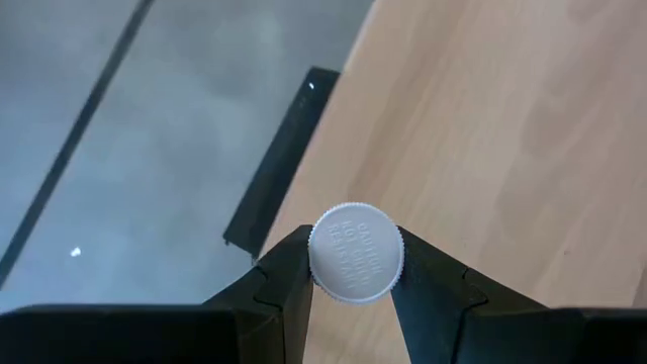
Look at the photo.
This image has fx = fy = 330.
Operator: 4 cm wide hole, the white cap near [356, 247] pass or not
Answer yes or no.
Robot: Yes
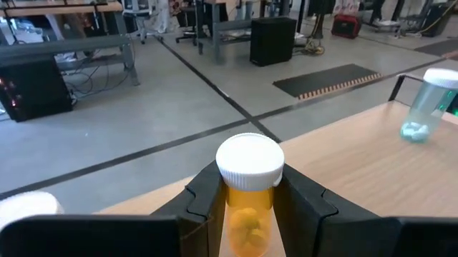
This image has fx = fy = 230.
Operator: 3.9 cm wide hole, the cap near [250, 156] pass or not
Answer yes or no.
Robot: Yes
